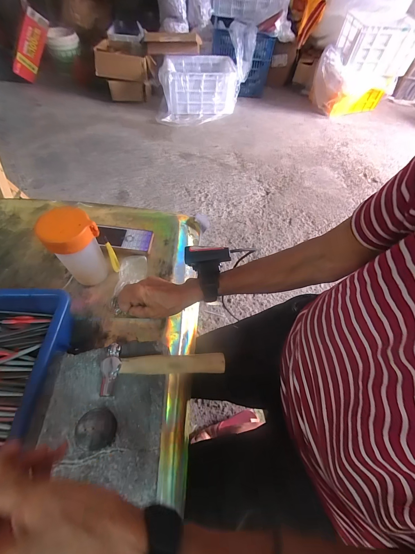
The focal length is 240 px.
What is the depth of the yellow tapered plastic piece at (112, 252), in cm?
41.4
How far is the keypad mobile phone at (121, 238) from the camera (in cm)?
47.6
